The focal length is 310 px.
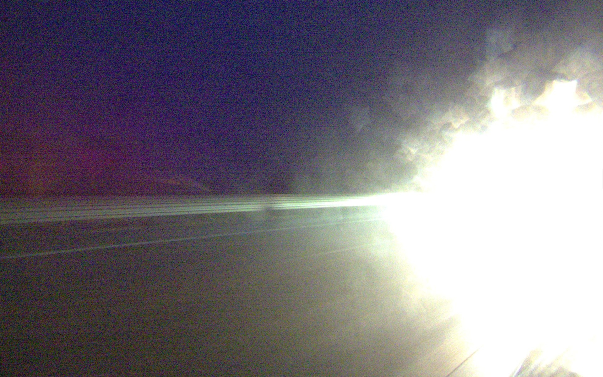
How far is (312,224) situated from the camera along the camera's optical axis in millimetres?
12164

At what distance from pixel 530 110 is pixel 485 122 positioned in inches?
22.6

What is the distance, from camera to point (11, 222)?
892cm

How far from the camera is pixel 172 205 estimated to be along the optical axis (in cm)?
1191

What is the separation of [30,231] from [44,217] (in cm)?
57

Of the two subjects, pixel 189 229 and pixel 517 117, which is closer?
pixel 517 117

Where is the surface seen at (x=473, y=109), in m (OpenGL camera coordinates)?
(1.35, 0.56, -2.39)

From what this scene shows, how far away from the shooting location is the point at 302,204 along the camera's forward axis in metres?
16.3

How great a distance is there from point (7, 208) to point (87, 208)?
1.92 meters

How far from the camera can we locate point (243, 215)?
15471mm

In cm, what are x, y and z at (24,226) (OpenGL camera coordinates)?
(-799, -118, -914)

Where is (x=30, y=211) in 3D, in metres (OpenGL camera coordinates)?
(-7.93, -0.77, -9.28)

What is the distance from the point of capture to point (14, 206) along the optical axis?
901 cm

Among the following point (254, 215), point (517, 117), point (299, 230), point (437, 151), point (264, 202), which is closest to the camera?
point (517, 117)

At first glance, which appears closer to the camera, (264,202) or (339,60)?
(339,60)

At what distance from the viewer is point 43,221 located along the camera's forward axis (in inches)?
373

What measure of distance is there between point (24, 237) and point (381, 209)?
17673 millimetres

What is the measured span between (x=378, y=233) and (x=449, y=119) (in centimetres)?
780

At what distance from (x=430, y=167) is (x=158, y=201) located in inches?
427

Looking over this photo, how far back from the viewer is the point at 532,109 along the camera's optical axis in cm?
231

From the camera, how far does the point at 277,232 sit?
1031 cm

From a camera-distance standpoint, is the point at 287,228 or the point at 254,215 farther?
the point at 254,215

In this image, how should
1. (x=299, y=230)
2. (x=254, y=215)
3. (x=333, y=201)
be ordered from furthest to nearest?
(x=333, y=201)
(x=254, y=215)
(x=299, y=230)
